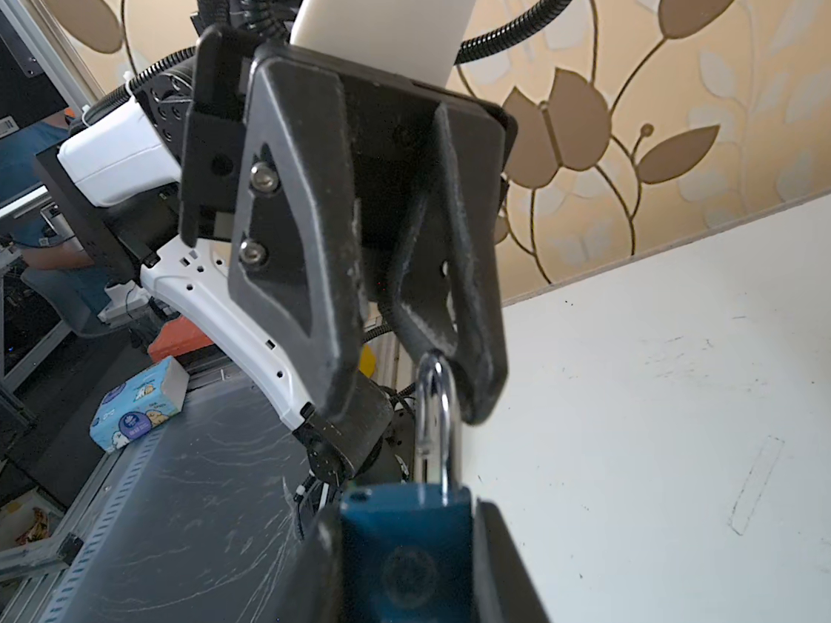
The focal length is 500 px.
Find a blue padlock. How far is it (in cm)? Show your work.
Position in the image: (409, 610)
Edge pixels: (341, 506), (472, 505)
Size in the image = √((472 − 341)² + (506 − 505)²) = 131 px
Physical size ≈ 2.4 cm
Distance from the camera = focal length × physical size ÷ size in the image = 500 × 2.4 ÷ 131 = 9.2 cm
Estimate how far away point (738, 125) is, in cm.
65.5
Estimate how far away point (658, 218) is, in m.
0.720
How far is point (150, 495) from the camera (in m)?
0.701
